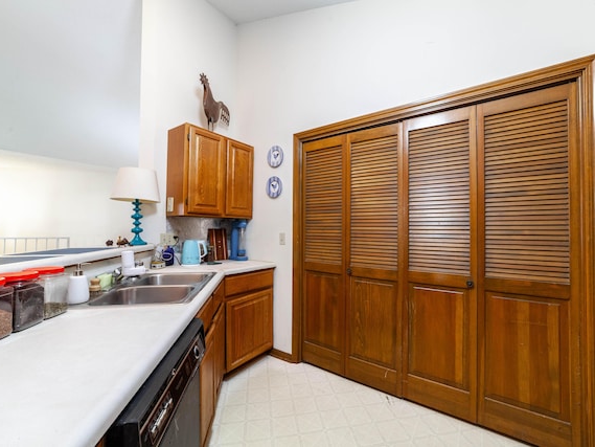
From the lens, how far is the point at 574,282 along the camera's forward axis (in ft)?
4.31

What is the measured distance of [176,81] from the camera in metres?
2.36

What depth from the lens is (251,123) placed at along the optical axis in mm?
2719

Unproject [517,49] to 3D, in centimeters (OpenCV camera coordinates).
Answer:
(126, -100, 149)

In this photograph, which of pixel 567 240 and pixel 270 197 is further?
pixel 270 197

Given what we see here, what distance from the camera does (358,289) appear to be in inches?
79.8

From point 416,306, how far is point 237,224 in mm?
1737

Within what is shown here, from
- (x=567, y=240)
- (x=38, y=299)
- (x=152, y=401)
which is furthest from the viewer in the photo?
(x=567, y=240)

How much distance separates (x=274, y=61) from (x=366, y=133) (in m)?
1.30

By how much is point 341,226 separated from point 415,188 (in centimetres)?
62

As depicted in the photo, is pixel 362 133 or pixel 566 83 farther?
pixel 362 133

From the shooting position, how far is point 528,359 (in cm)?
142

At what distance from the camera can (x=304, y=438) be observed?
1.49 metres

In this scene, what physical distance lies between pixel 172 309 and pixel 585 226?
1973mm

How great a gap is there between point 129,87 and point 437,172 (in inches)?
94.3

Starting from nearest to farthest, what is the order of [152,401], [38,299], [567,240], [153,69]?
[152,401], [38,299], [567,240], [153,69]

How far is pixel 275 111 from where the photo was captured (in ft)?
8.36

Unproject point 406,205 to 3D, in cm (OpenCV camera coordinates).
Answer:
(75, -12, 181)

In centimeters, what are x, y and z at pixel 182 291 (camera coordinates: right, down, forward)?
(-66, 39, 155)

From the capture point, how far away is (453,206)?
5.44 feet

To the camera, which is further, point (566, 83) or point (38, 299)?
point (566, 83)

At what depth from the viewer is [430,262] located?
172 cm

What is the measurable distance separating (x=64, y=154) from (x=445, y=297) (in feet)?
8.72
